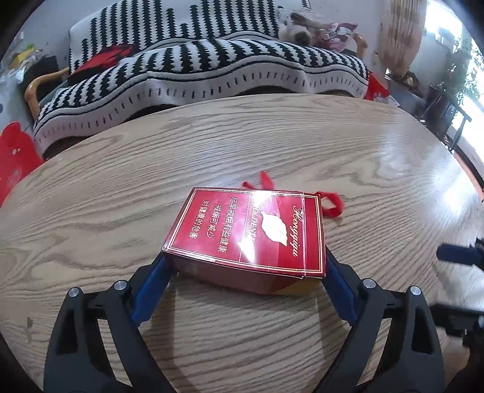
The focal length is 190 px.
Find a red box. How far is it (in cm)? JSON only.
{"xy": [254, 240], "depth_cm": 9.6}
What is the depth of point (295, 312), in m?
0.098
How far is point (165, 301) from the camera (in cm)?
10.0
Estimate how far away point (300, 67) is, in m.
0.567
